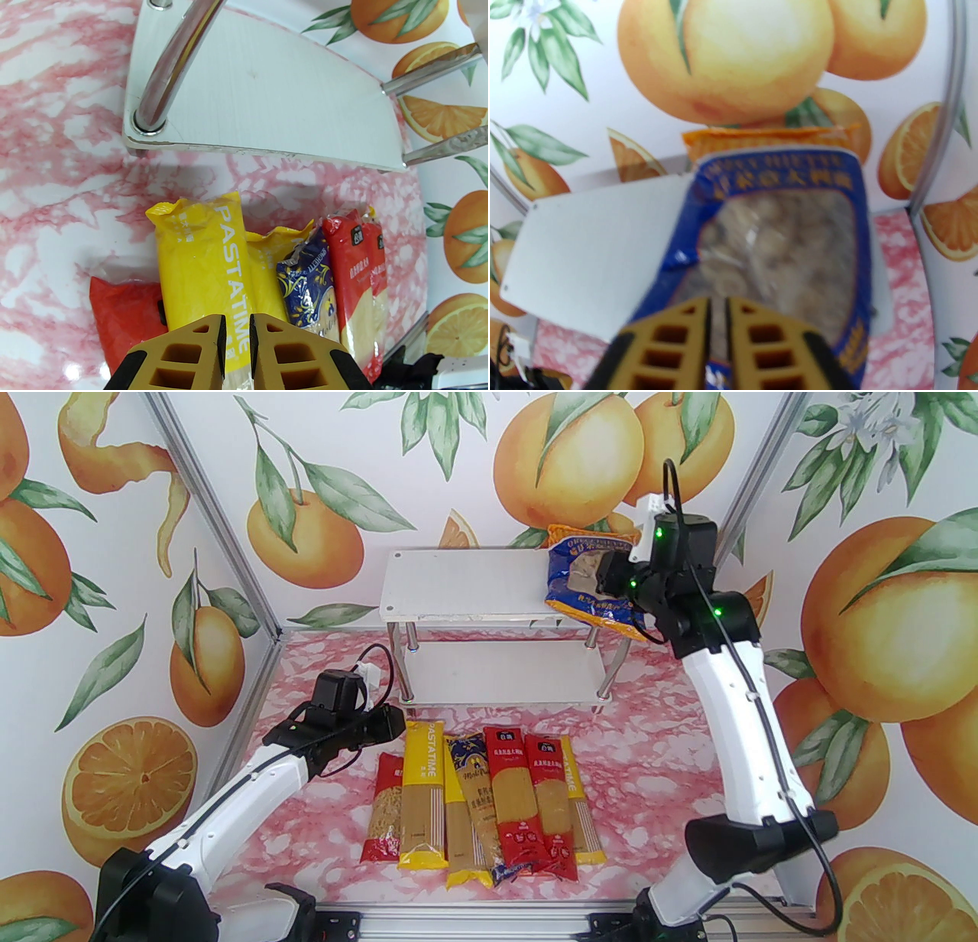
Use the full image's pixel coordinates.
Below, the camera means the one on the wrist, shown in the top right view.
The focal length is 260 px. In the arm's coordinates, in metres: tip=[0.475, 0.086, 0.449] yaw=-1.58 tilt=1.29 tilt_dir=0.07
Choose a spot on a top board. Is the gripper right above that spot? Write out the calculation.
Top board: pixel (604, 244)
Spot straight below the gripper: (758, 345)
Gap right in the picture ~ -0.161 m
Gap up in the picture ~ 0.111 m
Picture right, in the arm's axes = (cos(yaw), sin(yaw)) = (cos(-1.58), sin(-1.58)) = (-0.009, -1.000)
Picture up, in the arm's axes = (-sin(yaw), cos(yaw)) = (1.000, -0.009)
Move = gap right * picture right + gap up * picture up = -0.161 * (-0.009, -1.000) + 0.111 * (1.000, -0.009) = (0.112, 0.160) m
New position = tip + move = (0.475, 0.086) + (0.112, 0.160) = (0.587, 0.246) m
Length of the move = sqrt(0.112**2 + 0.160**2) = 0.195 m
Lined up (within 0.02 m)? 0.195 >= 0.02, so no
